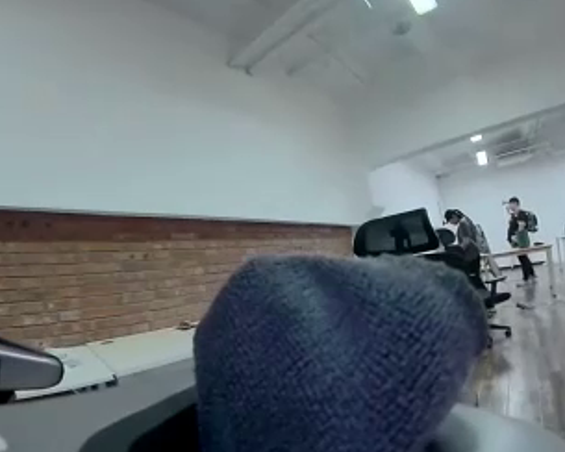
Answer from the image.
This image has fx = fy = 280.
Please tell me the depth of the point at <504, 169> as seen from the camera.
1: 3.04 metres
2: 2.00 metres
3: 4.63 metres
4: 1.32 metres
3
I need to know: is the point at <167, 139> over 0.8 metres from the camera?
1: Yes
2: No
1
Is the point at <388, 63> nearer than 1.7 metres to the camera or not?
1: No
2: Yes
1
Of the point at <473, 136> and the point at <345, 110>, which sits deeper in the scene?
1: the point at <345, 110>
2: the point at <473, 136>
1
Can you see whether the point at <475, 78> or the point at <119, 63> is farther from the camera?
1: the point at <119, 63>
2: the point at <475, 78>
2
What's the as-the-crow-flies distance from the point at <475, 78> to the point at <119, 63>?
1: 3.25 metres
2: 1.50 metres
1
